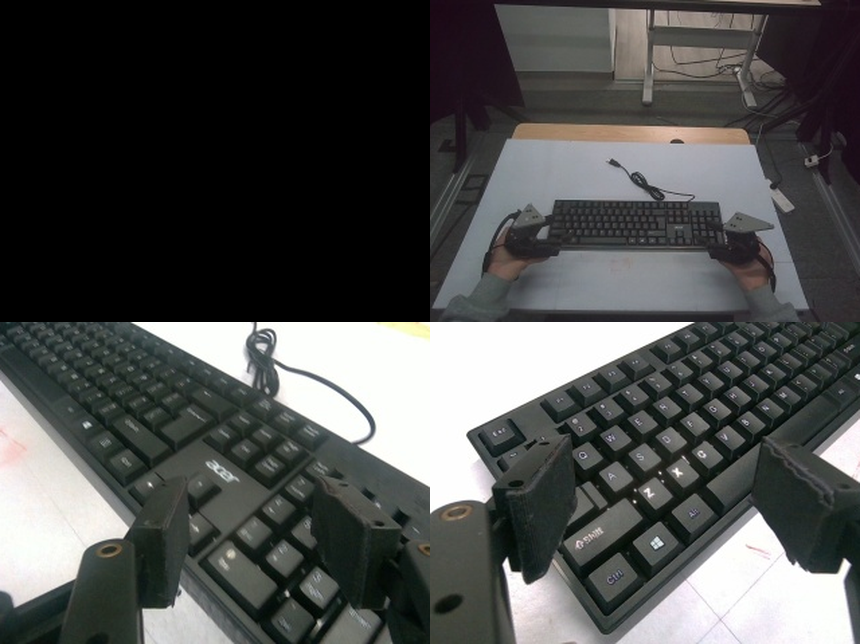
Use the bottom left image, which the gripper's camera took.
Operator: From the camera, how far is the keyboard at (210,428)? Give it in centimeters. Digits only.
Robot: 19.4
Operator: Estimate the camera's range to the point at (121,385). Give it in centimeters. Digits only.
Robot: 22.4
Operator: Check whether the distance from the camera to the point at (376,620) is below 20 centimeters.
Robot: Yes
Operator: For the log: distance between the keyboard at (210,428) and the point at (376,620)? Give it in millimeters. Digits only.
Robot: 139
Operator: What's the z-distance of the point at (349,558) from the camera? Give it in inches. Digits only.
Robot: 3.0
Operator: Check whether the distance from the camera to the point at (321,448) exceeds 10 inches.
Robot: No
